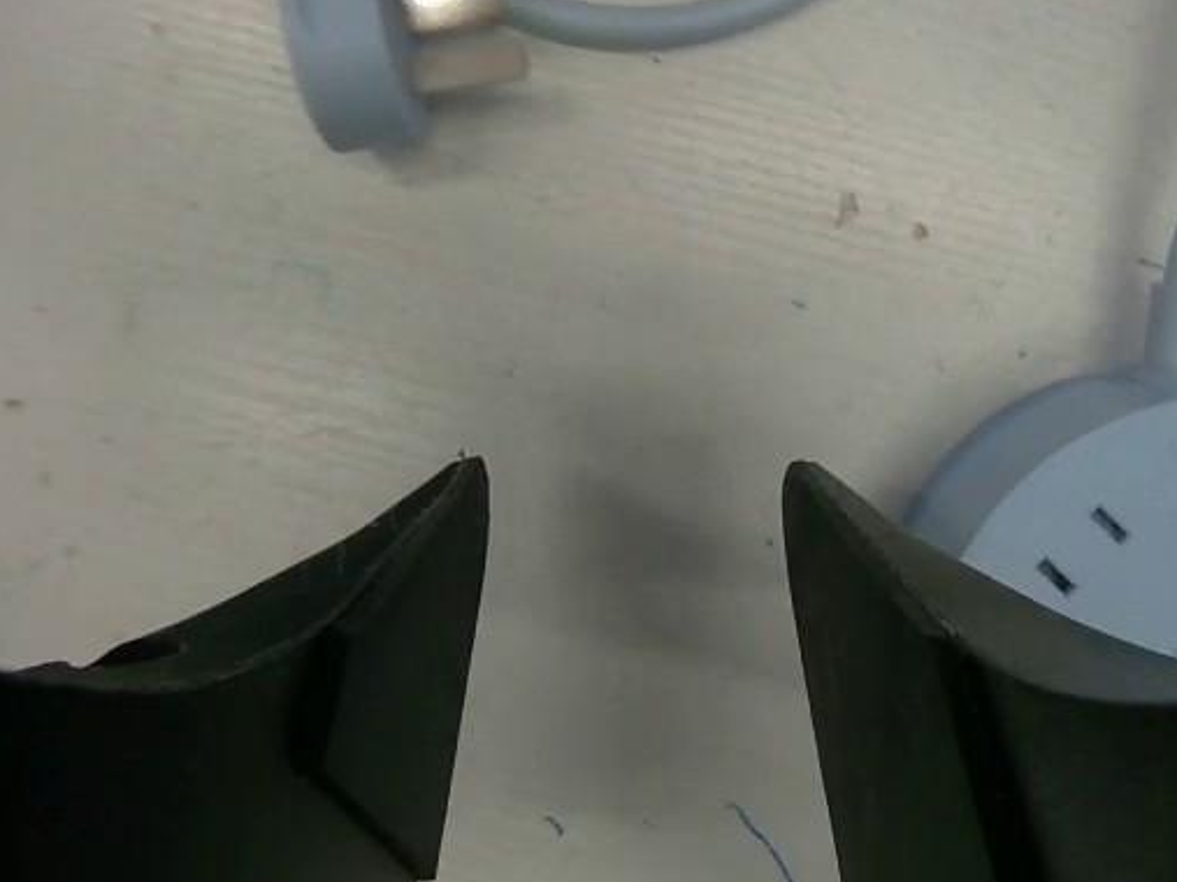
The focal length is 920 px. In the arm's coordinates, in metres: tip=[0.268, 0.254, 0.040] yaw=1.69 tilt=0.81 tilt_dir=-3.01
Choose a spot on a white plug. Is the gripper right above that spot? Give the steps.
White plug: pixel (384, 33)
Where the gripper would land: (638, 452)
Offset right in the picture ~ -0.040 m
Offset up in the picture ~ 0.071 m
Picture right, in the arm's axes = (cos(yaw), sin(yaw)) = (cos(1.69), sin(1.69)) = (-0.119, 0.993)
Picture up, in the arm's axes = (-sin(yaw), cos(yaw)) = (-0.993, -0.119)
Move = offset right * picture right + offset up * picture up = -0.040 * (-0.119, 0.993) + 0.071 * (-0.993, -0.119) = (-0.066, -0.048) m
Goal = tip + move = (0.268, 0.254) + (-0.066, -0.048) = (0.202, 0.206) m
Length of the move = sqrt((-0.066)**2 + (-0.048)**2) = 0.082 m
Lined up (within 0.02 m)? 0.082 >= 0.02, so no
